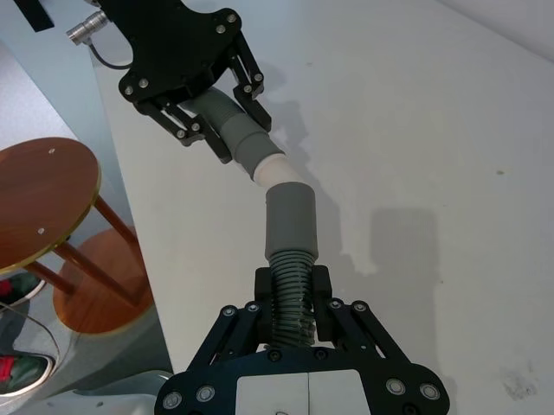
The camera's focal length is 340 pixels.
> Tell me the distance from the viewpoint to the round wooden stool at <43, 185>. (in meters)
0.796 meters
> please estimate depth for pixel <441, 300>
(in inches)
10.5 inches
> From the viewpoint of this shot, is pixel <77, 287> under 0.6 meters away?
no
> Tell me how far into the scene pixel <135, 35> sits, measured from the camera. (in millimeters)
205 millimeters
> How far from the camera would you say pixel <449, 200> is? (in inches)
12.8 inches
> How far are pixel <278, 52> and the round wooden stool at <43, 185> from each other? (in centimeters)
65.3 centimeters
